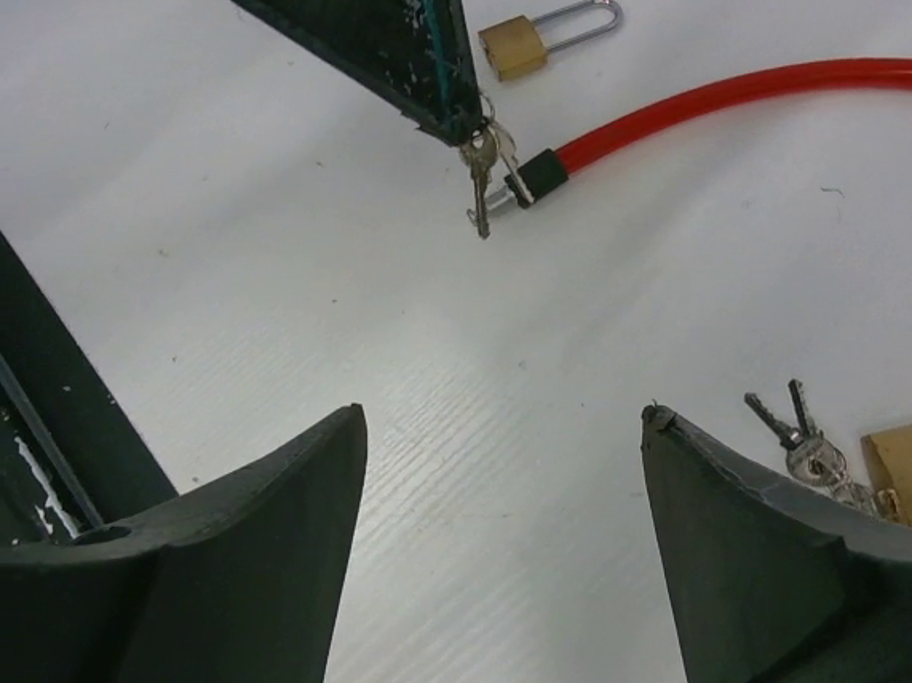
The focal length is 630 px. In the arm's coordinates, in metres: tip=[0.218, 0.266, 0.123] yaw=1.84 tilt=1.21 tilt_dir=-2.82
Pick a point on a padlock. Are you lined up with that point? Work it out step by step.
Padlock: at (516, 50)
Going straight down, the gripper lands at: (539, 473)
Offset right in the picture ≈ -0.007 m
Offset up in the picture ≈ 0.203 m
Picture right, in the arm's axes = (cos(yaw), sin(yaw)) = (cos(1.84), sin(1.84)) = (-0.266, 0.964)
Picture up, in the arm's axes = (-sin(yaw), cos(yaw)) = (-0.964, -0.266)
Move = offset right × picture right + offset up × picture up = -0.007 × (-0.266, 0.964) + 0.203 × (-0.964, -0.266) = (-0.194, -0.061) m
Target = tip + move = (0.218, 0.266) + (-0.194, -0.061) = (0.024, 0.205) m
Distance to move = √((-0.194)² + (-0.061)²) = 0.203 m
Lined up (within 0.02 m)? 0.203 ≥ 0.02, so no
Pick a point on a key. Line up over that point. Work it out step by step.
Key: at (481, 152)
Going straight down, the gripper lands at: (539, 473)
Offset right in the picture ≈ -0.007 m
Offset up in the picture ≈ 0.078 m
Picture right, in the arm's axes = (cos(yaw), sin(yaw)) = (cos(1.84), sin(1.84)) = (-0.266, 0.964)
Picture up, in the arm's axes = (-sin(yaw), cos(yaw)) = (-0.964, -0.266)
Move = offset right × picture right + offset up × picture up = -0.007 × (-0.266, 0.964) + 0.078 × (-0.964, -0.266) = (-0.073, -0.027) m
Target = tip + move = (0.218, 0.266) + (-0.073, -0.027) = (0.145, 0.239) m
Distance to move = √((-0.073)² + (-0.027)²) = 0.078 m
Lined up to begin with (within 0.02 m)? 0.078 ≥ 0.02, so no
